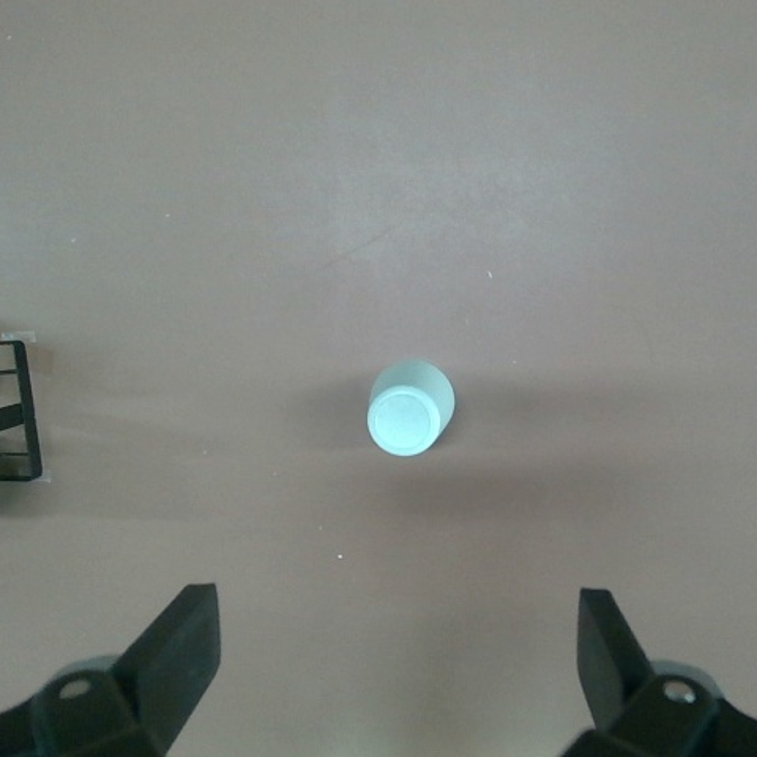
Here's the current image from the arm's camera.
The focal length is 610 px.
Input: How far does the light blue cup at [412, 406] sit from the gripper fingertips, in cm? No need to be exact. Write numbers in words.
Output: thirty-one centimetres
